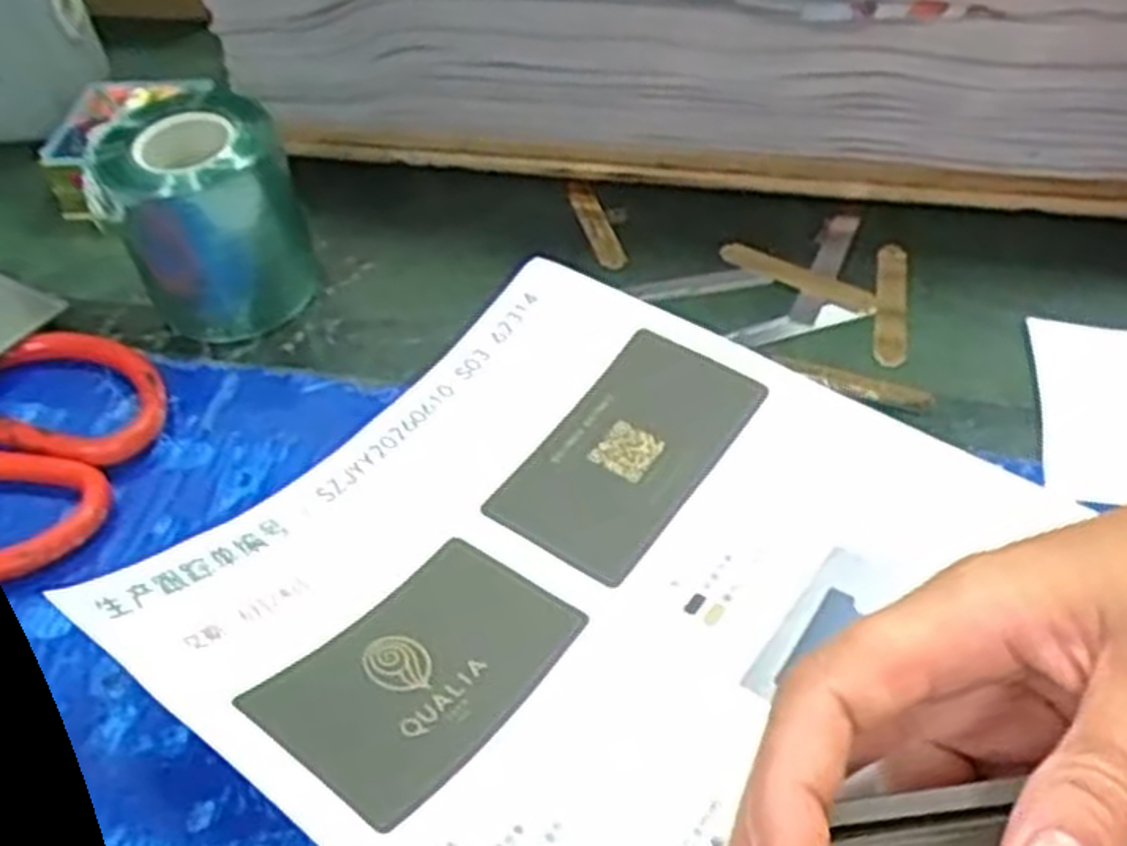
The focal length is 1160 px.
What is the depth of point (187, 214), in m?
0.382
